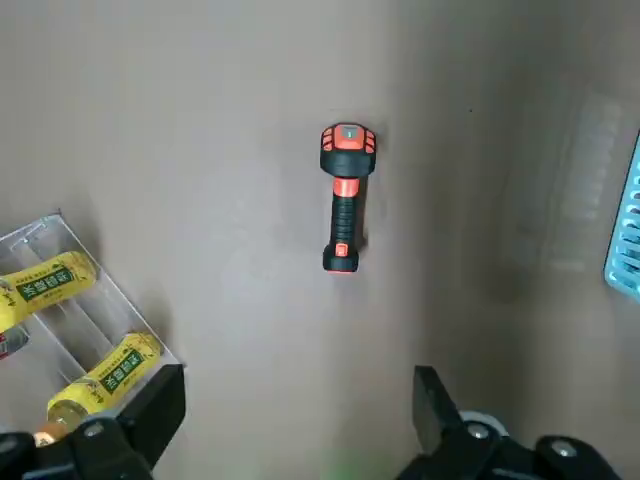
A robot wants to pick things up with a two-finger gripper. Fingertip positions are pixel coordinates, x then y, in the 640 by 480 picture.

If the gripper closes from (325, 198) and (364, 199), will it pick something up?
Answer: Yes

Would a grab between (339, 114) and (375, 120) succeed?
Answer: No

